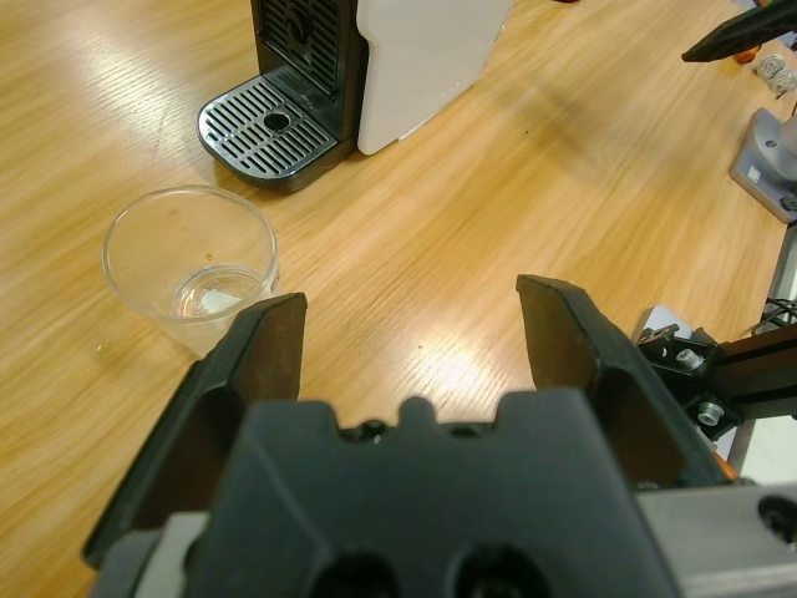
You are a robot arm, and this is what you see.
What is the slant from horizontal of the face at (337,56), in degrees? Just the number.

87

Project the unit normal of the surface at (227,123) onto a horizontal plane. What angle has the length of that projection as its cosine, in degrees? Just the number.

88

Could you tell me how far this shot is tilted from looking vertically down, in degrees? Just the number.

27

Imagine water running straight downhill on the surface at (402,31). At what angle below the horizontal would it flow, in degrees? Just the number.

90

